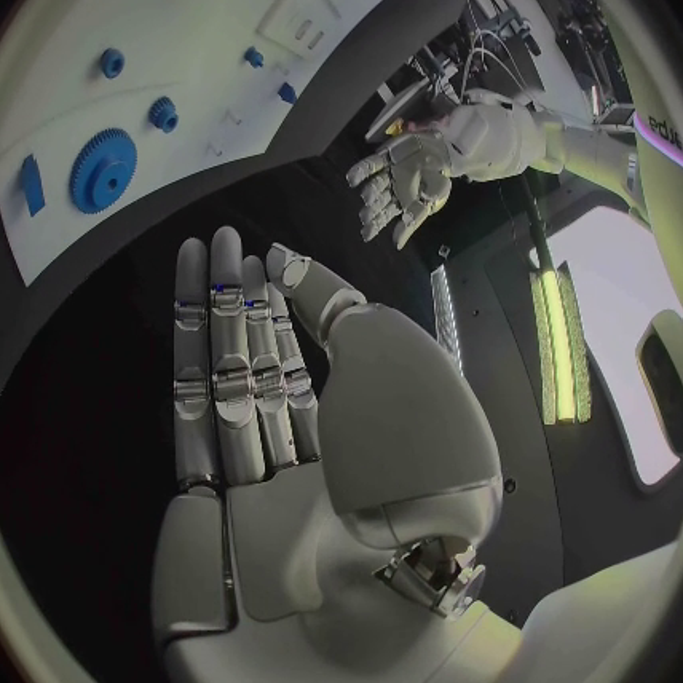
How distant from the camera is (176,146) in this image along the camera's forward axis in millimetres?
148

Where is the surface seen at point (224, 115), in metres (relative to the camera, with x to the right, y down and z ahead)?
(-0.138, -0.214, 0.176)

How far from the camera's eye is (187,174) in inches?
7.91

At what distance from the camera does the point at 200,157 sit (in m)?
0.198

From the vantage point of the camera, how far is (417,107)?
52.54 inches

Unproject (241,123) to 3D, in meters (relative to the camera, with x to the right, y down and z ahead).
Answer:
(-0.135, -0.239, 0.216)

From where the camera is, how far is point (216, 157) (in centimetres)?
22.9

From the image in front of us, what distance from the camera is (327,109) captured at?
0.399 m

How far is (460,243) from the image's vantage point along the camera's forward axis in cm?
242.8

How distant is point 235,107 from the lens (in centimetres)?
18.0

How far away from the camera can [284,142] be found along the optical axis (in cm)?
39.7

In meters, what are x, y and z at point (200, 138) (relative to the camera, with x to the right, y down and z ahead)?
(-0.163, -0.189, 0.172)
